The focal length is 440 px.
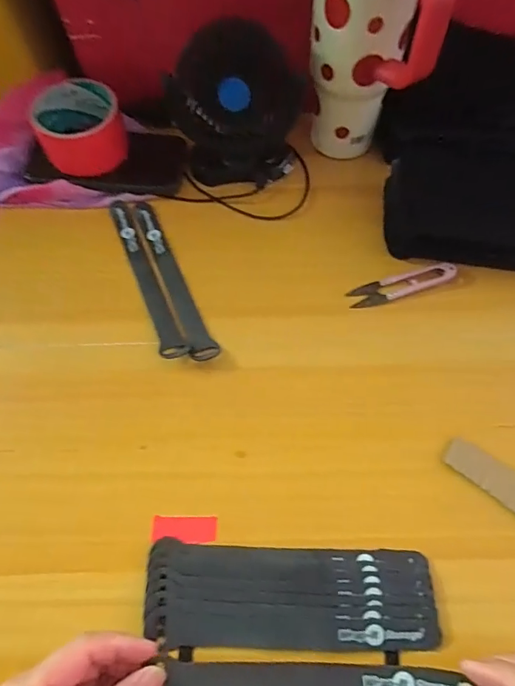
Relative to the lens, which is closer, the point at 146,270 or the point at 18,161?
the point at 146,270

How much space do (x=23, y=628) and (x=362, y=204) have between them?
0.471 metres

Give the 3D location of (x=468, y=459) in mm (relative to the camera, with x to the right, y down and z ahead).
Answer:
(161, 89, 338)

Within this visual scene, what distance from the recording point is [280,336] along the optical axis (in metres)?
0.404

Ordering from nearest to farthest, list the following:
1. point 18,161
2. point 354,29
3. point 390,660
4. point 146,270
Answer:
point 390,660, point 354,29, point 146,270, point 18,161

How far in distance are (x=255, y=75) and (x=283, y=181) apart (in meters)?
0.101

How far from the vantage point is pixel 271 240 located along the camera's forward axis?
1.472 ft

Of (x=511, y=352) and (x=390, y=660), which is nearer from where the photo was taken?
(x=390, y=660)

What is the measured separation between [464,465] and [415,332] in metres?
0.116

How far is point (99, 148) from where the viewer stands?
0.459m

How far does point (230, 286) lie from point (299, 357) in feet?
0.319

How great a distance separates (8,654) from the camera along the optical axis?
1.081ft

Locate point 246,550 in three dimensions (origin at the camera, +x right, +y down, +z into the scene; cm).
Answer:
(-0.8, 15.6, 33.4)

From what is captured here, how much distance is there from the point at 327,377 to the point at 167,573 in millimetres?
197

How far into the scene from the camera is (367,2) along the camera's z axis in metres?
0.342

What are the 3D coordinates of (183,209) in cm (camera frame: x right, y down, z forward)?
(-7.8, -14.0, 46.4)

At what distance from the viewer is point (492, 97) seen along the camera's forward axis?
0.478 m

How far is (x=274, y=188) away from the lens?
46.8 cm

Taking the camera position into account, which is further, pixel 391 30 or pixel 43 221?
pixel 43 221

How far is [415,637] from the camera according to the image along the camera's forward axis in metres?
0.297

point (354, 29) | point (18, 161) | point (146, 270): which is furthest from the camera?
point (18, 161)

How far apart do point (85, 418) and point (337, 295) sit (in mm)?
250

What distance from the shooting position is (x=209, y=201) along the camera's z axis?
46.7 centimetres
